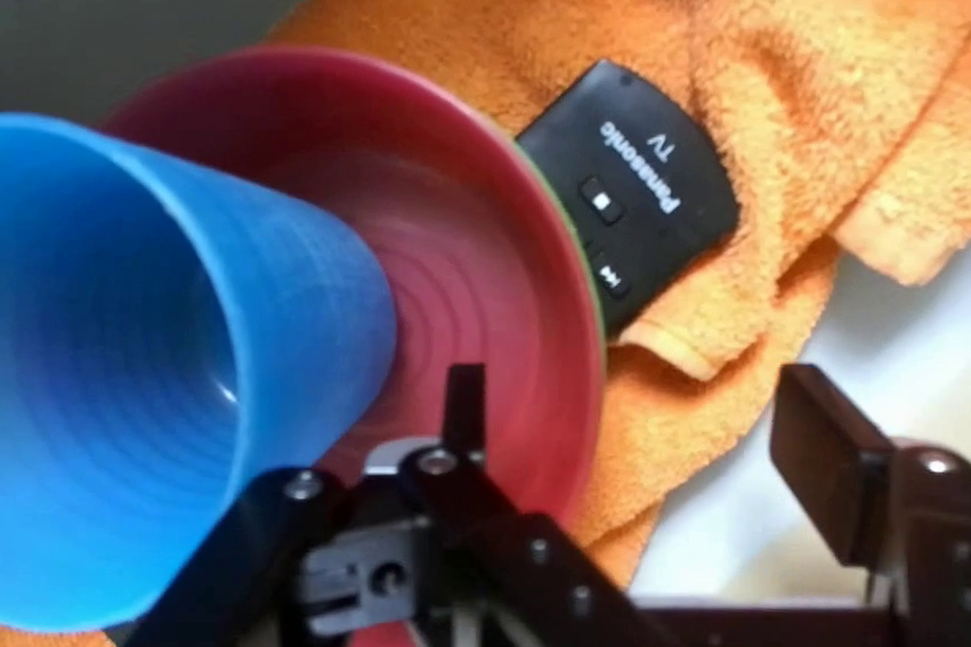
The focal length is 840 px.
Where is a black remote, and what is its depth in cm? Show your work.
Position in the image: (636, 174)
Edges: (583, 74), (678, 278)
Size in the image = √((678 - 583)² + (278 - 74)²) = 225 px
True size ≈ 5.2 cm
Depth = focal length · true size / size in the image = 840 · 5.2 / 225 = 19.4 cm
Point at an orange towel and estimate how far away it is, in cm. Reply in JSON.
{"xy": [744, 61], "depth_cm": 18.1}
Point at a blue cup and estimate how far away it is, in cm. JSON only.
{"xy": [26, 368], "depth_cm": 15.6}
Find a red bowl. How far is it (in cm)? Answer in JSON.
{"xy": [504, 255], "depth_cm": 19.3}
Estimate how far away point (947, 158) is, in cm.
18.1
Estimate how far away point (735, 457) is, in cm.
24.5
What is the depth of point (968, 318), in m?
0.227
